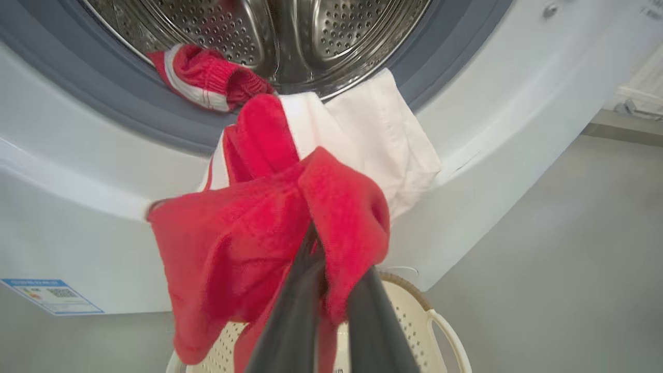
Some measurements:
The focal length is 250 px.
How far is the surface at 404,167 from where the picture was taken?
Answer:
176 mm.
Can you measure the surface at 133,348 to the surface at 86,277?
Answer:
155 mm.
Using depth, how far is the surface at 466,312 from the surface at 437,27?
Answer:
507 mm.
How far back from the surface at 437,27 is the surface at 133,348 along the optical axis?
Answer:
186 mm.
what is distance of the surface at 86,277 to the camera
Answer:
286 mm.
